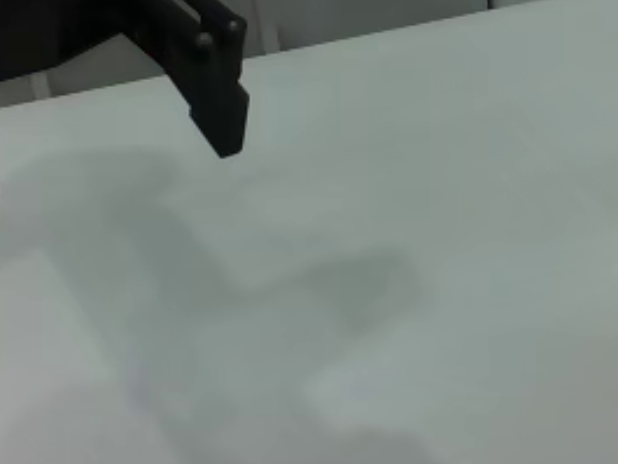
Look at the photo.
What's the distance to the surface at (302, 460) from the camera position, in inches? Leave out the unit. 20.1
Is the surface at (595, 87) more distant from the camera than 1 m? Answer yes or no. No
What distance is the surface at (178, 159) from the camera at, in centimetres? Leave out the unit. 70.6
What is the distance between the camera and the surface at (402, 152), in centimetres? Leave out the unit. 68.8
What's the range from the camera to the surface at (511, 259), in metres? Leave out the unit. 0.601
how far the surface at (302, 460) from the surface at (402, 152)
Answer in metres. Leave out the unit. 0.220
